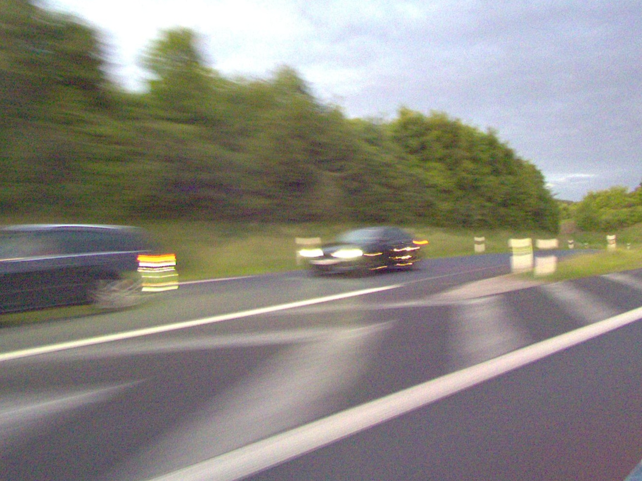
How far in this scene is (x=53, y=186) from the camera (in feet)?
51.2

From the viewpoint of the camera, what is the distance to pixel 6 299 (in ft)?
21.5

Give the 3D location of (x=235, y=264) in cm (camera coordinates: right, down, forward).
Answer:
(-304, 83, 1698)

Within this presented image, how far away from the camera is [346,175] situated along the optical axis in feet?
96.7

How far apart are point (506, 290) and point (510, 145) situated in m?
50.0

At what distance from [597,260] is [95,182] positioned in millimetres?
17529

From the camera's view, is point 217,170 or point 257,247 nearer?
point 257,247

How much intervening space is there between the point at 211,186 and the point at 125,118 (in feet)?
15.8

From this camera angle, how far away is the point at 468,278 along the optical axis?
520 inches

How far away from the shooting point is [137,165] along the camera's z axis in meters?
18.3

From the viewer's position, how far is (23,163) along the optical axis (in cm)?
1461

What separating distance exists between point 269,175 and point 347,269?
39.1 ft

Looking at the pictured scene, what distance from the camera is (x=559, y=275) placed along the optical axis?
1361cm

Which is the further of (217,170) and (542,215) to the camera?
(542,215)

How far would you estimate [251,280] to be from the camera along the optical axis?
1298cm

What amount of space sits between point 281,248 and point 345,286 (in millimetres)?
9099

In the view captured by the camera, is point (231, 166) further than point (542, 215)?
No

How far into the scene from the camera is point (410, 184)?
119ft

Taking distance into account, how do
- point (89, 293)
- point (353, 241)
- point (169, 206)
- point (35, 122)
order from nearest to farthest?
point (89, 293) → point (353, 241) → point (35, 122) → point (169, 206)

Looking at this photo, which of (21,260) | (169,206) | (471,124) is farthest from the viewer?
(471,124)

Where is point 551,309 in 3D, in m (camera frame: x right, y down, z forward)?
(3.84, 1.10, 8.64)

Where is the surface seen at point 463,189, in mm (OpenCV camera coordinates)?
(11772, -4144, 41821)

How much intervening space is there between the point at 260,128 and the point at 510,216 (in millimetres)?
36864
